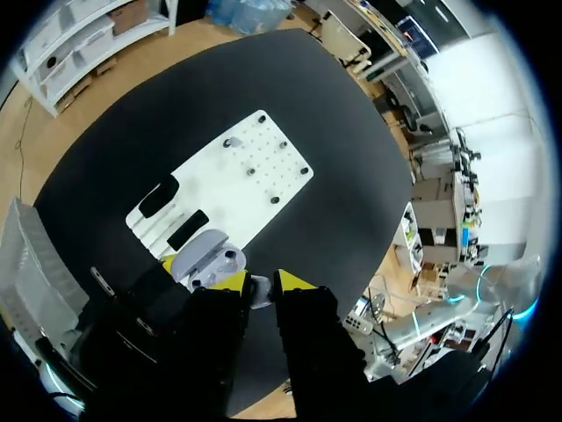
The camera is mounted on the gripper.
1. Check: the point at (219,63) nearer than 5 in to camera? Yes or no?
no
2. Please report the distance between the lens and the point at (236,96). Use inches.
11.8 in
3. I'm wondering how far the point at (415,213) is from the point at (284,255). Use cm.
185.1 cm
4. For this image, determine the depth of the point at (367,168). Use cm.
41.9 cm
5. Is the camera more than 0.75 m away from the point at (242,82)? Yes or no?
no
